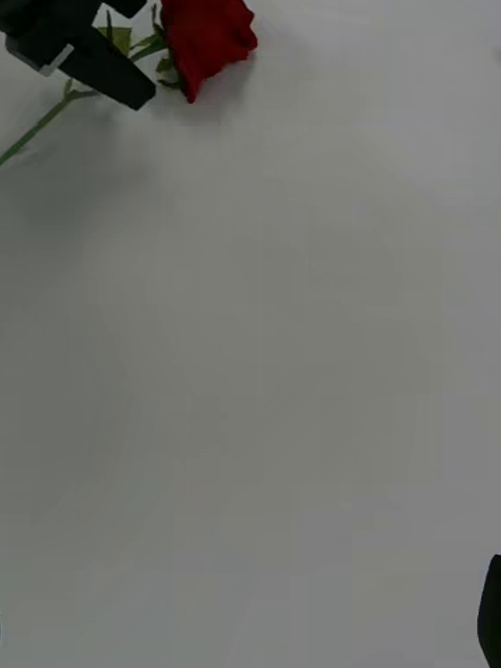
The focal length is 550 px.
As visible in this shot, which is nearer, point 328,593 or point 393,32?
point 328,593

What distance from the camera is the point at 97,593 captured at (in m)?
0.305

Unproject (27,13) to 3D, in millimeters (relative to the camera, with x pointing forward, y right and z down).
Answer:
(286, -123, -177)

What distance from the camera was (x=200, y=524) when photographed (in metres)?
0.311

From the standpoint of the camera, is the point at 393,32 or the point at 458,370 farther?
the point at 393,32

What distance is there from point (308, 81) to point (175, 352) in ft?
0.744

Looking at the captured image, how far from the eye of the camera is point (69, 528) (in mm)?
318

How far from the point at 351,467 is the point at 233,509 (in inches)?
2.75

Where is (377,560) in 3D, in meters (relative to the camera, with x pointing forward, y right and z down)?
(0.295, 0.066, 0.118)

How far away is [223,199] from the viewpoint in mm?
377

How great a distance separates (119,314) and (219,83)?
0.198m

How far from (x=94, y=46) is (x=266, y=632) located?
0.341 m

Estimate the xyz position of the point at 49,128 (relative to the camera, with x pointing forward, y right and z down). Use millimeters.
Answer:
(418, -159, -163)

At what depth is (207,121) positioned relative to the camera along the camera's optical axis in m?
0.402

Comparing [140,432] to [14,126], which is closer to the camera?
[140,432]

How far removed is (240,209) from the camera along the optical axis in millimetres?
373

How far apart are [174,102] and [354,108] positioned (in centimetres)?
13.6

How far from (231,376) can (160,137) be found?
192 mm

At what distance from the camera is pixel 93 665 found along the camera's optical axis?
29.4 centimetres

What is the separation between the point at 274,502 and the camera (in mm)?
310

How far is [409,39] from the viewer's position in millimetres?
405
